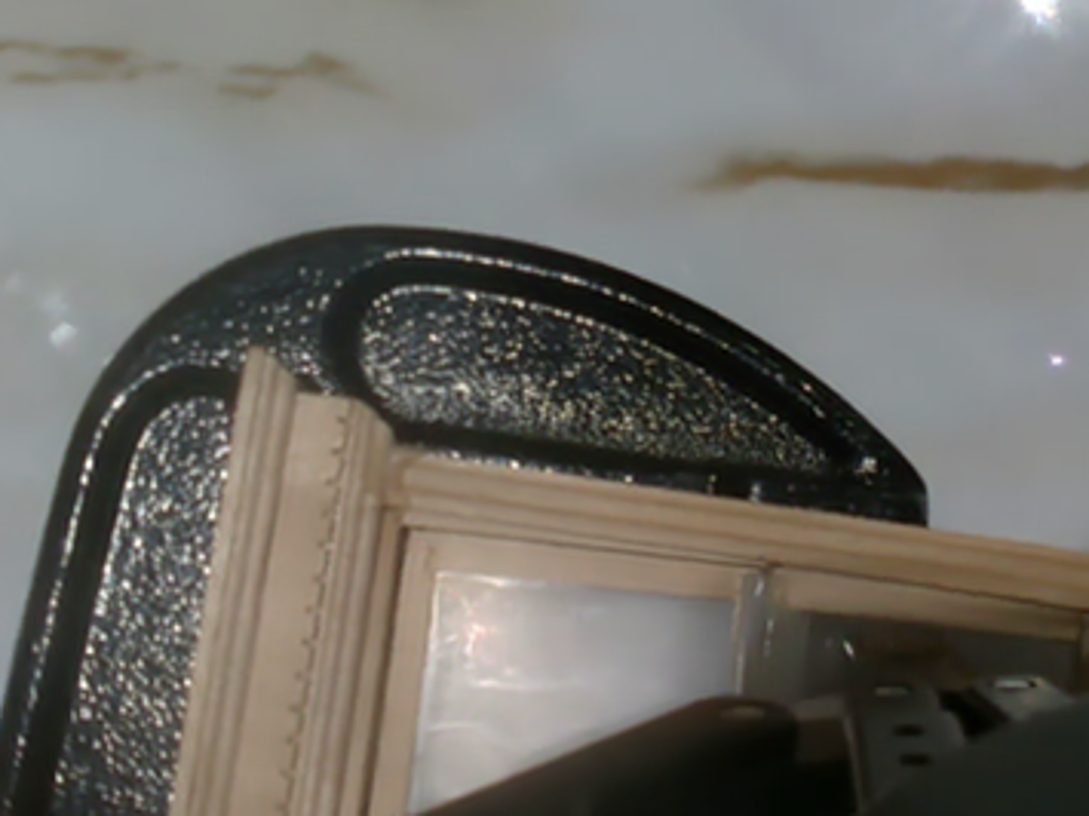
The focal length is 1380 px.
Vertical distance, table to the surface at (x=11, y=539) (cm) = 0.0
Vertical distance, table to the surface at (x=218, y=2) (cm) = 0.0
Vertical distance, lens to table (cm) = 24.1
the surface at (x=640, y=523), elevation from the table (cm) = 2.8
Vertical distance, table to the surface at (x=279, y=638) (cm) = 3.2
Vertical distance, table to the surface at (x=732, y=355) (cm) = 1.7
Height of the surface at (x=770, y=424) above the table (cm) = 1.6
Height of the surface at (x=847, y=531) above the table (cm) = 2.9
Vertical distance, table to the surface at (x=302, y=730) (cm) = 3.0
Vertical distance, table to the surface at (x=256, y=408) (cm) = 3.5
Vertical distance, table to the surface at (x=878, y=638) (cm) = 2.2
